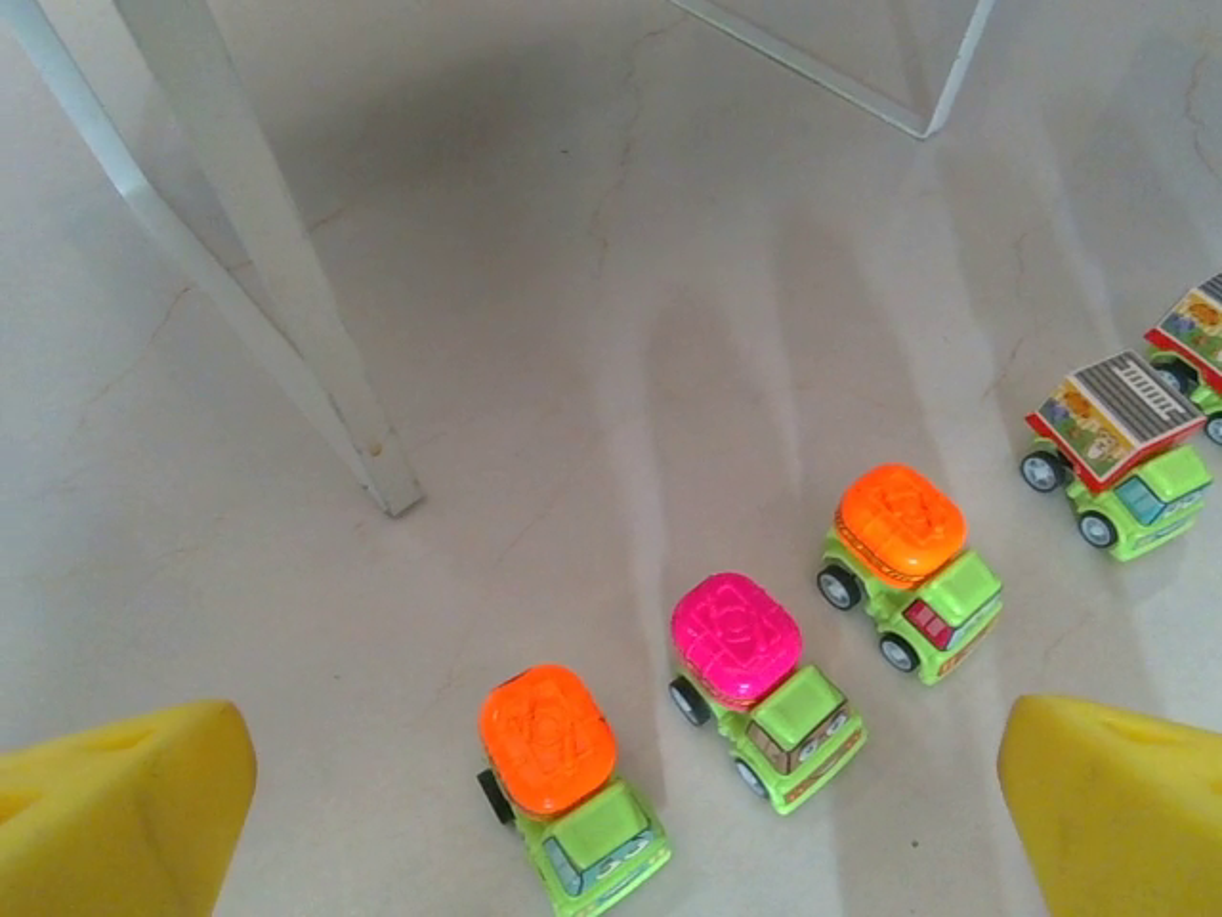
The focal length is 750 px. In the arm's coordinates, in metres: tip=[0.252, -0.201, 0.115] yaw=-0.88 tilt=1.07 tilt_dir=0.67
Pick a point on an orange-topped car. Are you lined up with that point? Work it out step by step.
Orange-topped car: pixel (564, 774)
Where the gripper would land if lowered straight down: (614, 835)
Error right in the image ≈ -0.010 m
Error up in the image ≈ 0.011 m
Image right, in the arm's axes = (cos(yaw), sin(yaw)) = (cos(-0.88), sin(-0.88)) = (0.637, -0.771)
Image up, in the arm's axes = (-sin(yaw), cos(yaw)) = (0.771, 0.637)
Move = error right * image right + error up * image up = -0.010 * (0.637, -0.771) + 0.011 * (0.771, 0.637) = (0.002, 0.015) m
New position = tip + move = (0.252, -0.201) + (0.002, 0.015) = (0.254, -0.186) m
Length of the move = sqrt(0.002^2 + 0.015^2) = 0.015 m
Lined up (within 0.02 m)? 0.015 < 0.02, so yes
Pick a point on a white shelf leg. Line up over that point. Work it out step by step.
White shelf leg: pixel (279, 262)
Where the gripper would land if lowered straight down: (614, 835)
Error right in the image ≈ -0.065 m
Error up in the image ≈ 0.090 m
Image right, in the arm's axes = (cos(yaw), sin(yaw)) = (cos(-0.88), sin(-0.88)) = (0.637, -0.771)
Image up, in the arm's axes = (-sin(yaw), cos(yaw)) = (0.771, 0.637)
Move = error right * image right + error up * image up = -0.065 * (0.637, -0.771) + 0.090 * (0.771, 0.637) = (0.028, 0.107) m
New position = tip + move = (0.252, -0.201) + (0.028, 0.107) = (0.280, -0.094) m
Length of the move = sqrt(0.028^2 + 0.107^2) = 0.111 m
Lined up already (within 0.02 m)? 0.111 >= 0.02, so no
